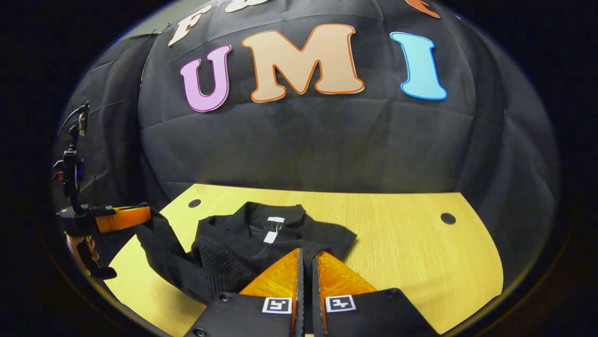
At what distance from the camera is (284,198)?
1.749 feet

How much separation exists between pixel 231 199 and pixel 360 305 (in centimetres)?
56.2

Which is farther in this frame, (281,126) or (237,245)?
(281,126)

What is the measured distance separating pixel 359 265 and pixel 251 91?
612 millimetres

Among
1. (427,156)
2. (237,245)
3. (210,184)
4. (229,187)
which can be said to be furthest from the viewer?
(210,184)

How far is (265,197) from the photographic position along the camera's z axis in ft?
1.804

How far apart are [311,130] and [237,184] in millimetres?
391

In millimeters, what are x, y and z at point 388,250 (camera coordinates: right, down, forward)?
(180, 178, 278)

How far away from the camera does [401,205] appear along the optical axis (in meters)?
0.416

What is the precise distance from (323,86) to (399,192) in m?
0.462

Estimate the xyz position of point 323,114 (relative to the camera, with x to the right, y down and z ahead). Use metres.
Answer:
(0.071, -0.186, 0.501)

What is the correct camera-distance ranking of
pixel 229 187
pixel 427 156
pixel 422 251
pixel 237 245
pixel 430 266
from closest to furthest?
pixel 430 266, pixel 422 251, pixel 237 245, pixel 427 156, pixel 229 187

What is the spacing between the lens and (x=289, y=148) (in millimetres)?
571

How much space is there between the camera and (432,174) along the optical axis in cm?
48.1

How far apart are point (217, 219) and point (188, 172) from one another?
1.418 ft

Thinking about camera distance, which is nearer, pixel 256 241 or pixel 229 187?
pixel 256 241

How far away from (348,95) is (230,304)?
0.546 m

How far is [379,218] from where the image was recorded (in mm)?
378

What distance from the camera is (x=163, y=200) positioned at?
2.755 ft

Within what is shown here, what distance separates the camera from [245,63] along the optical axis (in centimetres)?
46.7

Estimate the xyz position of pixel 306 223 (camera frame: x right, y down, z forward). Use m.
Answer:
(0.017, 0.141, 0.383)

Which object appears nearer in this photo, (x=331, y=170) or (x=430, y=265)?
(x=430, y=265)

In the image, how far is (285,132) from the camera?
0.551 meters
